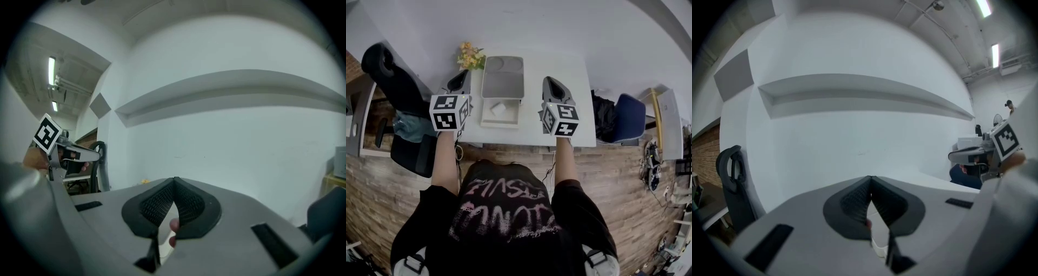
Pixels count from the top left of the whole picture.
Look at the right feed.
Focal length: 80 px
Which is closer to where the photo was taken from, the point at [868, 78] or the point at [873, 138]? The point at [868, 78].
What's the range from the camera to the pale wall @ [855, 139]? About 20 inches.
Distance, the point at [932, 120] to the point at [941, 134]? About 11 inches.
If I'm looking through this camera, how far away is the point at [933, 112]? About 31 inches.
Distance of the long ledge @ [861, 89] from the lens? About 21 inches.
